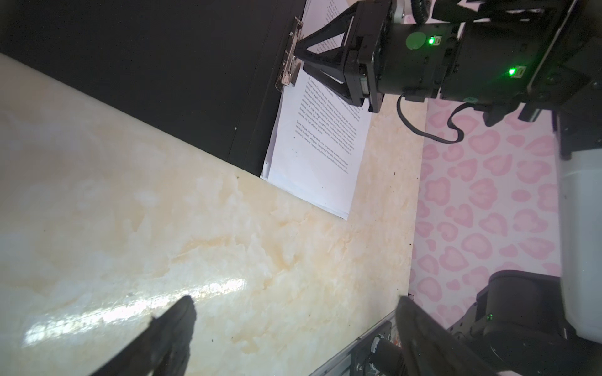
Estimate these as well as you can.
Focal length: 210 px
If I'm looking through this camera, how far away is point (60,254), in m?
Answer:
0.139 m
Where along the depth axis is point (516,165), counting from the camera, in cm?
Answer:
60.2 cm
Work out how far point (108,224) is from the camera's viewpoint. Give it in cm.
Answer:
15.6 cm
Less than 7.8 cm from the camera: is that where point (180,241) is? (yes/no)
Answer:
No
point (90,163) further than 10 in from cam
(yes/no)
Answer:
No
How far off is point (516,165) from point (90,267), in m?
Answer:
0.914 m
